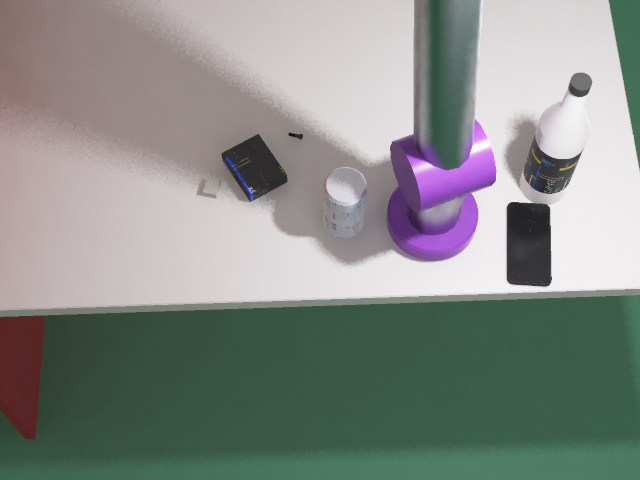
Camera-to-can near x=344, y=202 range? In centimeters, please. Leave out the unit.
168
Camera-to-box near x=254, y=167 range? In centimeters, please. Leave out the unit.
182
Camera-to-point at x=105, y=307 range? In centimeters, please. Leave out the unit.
175
